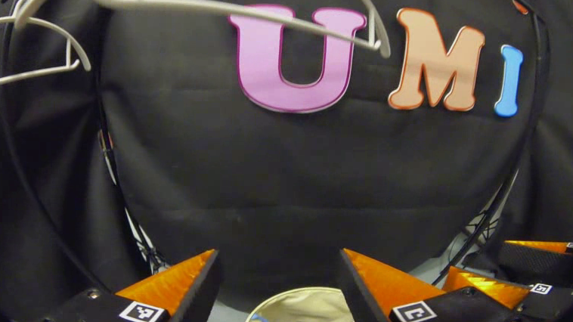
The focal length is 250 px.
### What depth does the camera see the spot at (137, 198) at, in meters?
0.569

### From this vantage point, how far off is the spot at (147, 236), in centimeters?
63.1

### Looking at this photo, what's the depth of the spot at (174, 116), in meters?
0.510

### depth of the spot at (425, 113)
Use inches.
21.3

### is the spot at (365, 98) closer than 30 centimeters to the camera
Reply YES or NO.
NO

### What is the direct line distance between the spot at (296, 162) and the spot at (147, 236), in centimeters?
52.8

